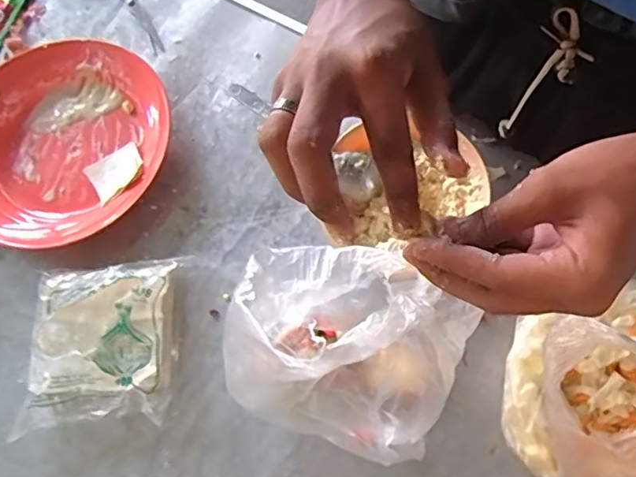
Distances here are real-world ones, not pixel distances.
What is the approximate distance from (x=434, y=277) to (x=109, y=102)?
0.429m

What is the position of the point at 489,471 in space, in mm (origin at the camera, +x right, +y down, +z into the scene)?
(136, 182, 440)

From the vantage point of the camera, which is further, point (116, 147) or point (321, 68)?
point (116, 147)

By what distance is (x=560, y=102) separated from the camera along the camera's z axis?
37.7cm

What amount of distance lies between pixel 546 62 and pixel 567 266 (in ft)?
0.605

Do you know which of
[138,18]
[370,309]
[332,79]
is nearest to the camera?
[332,79]

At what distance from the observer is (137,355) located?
455 mm

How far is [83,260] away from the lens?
0.535 meters

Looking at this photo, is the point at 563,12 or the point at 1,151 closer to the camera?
the point at 563,12

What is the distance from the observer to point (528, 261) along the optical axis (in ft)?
0.840

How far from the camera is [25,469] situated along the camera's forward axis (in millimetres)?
482

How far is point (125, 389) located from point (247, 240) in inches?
6.17

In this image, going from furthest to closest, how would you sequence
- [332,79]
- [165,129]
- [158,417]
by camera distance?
1. [165,129]
2. [158,417]
3. [332,79]

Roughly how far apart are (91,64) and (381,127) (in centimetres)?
41.1

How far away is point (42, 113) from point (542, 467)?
1.832ft

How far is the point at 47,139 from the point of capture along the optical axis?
1.874 ft

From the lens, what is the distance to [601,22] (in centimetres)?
31.3

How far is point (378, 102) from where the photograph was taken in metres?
0.267

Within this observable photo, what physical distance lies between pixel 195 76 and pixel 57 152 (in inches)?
6.05

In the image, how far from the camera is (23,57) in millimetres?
569

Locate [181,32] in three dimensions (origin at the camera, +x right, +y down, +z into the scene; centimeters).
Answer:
(-14.5, -22.2, 59.2)

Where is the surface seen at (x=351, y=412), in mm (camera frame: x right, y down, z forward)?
(24, 114, 376)

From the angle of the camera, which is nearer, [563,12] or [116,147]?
[563,12]
